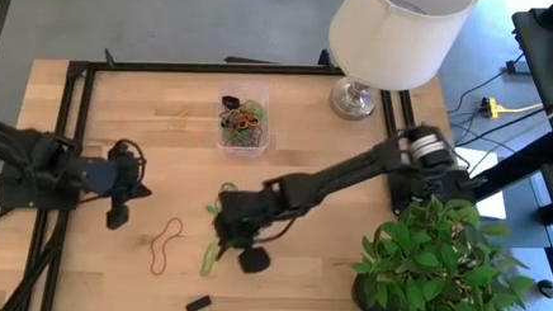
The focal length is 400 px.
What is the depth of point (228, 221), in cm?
82.2
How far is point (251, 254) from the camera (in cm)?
82.8
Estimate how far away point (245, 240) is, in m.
0.865
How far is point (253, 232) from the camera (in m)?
0.843
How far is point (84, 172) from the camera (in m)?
0.690
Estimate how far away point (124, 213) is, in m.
0.781
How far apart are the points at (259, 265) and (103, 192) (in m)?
0.348
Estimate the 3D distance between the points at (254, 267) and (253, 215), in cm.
13.0
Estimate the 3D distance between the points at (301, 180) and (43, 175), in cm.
46.3
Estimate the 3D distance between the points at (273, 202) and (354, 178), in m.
0.158
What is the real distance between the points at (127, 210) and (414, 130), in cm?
55.0
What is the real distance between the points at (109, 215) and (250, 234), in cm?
28.9
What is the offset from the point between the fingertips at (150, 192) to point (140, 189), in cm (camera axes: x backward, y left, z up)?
3.2, 1.6, 1.0
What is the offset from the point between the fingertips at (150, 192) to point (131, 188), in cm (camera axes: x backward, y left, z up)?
6.8, 2.6, 1.7
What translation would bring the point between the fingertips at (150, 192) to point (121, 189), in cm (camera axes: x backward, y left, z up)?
7.8, 4.4, 1.6
